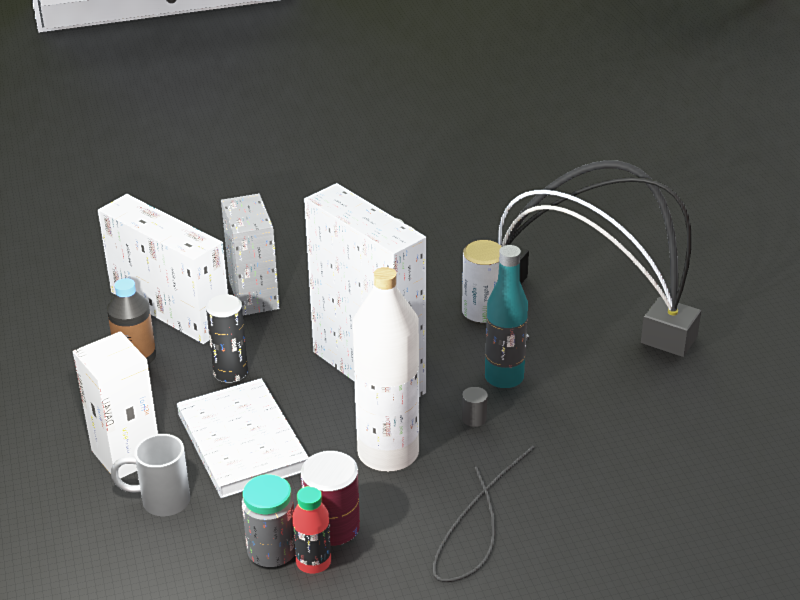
### Along the viewing direction, how far away is the box near x=250, y=253, in feet? A rough figure will do.
7ft, roughly.

### Say whether the mug near x=158, y=474 is located less than 10ft from the camera that shot this. Reply YES or NO.
YES

### Does point x=635, y=20 fall at a range of less than 4.5ft from the camera? Reply YES or NO.
NO

### At what distance from the camera does the bottle near x=506, y=323 appear, in feet? A rough figure will do.
The bottle near x=506, y=323 sits about 7ft away.

### What's the depth to point x=184, y=263, in feet? A rough figure will do.
Looks like 7ft.

### what depth is point x=243, y=436 at
Give it in feet. A rough figure will do.
Roughly 7ft from the viewpoint.

### which one is more distant point x=327, y=557 or point x=194, y=268
That's point x=194, y=268.

